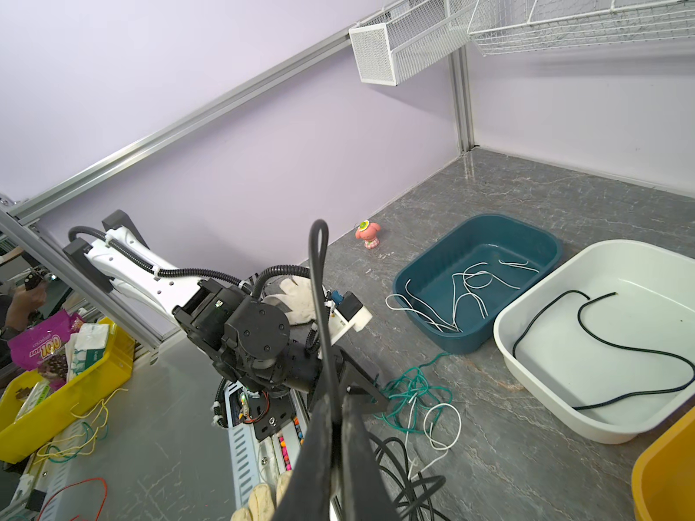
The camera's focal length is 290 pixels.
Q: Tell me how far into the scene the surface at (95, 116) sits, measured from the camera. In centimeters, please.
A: 51.2 cm
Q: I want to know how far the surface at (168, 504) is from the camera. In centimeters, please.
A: 45.0 cm
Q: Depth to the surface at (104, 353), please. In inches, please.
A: 25.0 in
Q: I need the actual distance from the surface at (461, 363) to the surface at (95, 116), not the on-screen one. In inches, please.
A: 29.6 in
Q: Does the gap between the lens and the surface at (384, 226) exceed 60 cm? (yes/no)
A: Yes
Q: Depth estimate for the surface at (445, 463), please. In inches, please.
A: 14.6 in
